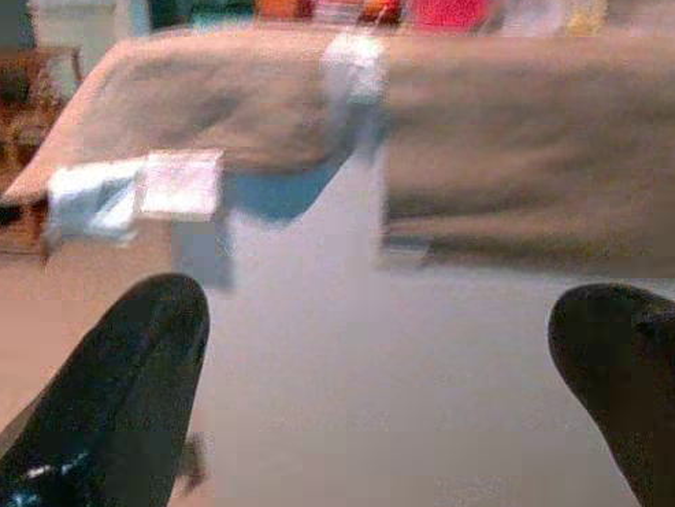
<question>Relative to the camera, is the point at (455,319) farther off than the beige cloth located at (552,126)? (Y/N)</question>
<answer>Y.</answer>
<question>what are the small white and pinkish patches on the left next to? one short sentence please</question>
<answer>they're next to the lower edge of the brown fabric.</answer>
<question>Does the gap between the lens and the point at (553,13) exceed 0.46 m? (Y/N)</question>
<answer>Y.</answer>
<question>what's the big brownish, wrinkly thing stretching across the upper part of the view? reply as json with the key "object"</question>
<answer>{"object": "cloth"}</answer>
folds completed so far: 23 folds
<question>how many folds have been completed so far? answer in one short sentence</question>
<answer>23 folds have been completed so far.</answer>
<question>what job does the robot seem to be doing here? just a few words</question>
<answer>handling or folding cloth</answer>
